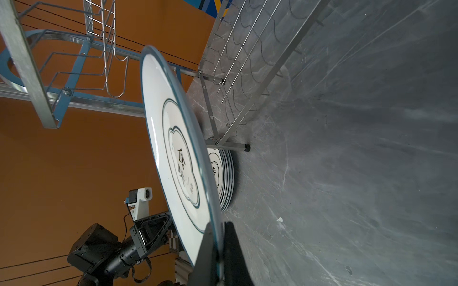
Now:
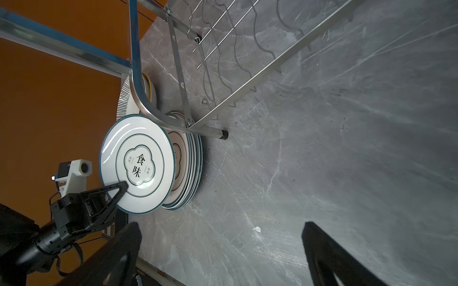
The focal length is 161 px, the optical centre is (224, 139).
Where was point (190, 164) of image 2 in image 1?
[224, 176]
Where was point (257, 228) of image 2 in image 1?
[280, 218]
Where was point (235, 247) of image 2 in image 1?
[266, 239]
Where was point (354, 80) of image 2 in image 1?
[327, 86]
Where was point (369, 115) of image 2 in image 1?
[342, 109]
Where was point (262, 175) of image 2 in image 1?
[277, 174]
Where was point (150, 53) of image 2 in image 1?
[193, 99]
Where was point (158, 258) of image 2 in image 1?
hidden
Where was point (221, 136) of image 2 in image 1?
[244, 149]
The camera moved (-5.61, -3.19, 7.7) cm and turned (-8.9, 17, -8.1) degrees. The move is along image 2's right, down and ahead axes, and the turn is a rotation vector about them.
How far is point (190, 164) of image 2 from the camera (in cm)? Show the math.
Same point in image 1: (224, 176)
Lens distortion: small
With the camera's turn undone = (224, 176) rotated by (8.9, -17, 8.1) degrees = (172, 148)
Disparity in x = 172 − 190 = -18 px
Pixels from centre = 172 − 224 = -52 px
Depth = (focal length × move right − pixels from centre × move ahead) / disparity = (161 × (-5.61) − (-52) × 7.7) / (-18) = (-903.21 − (-400.4)) / (-18) = -502.81 / (-18) = 27.9 cm
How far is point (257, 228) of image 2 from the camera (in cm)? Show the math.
Same point in image 1: (280, 218)
Lens distortion: small, but non-square pixels can throw off triangulation
Depth by eye ≈ 23.6 cm
